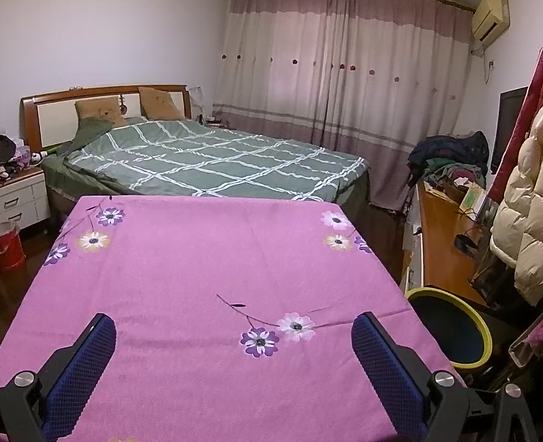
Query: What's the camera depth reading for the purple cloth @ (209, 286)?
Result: About 1.4 feet
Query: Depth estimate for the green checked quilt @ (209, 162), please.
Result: About 5.6 feet
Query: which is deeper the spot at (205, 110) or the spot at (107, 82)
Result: The spot at (205, 110)
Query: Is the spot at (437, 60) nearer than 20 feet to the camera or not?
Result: Yes
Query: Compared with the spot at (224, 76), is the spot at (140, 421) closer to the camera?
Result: Yes
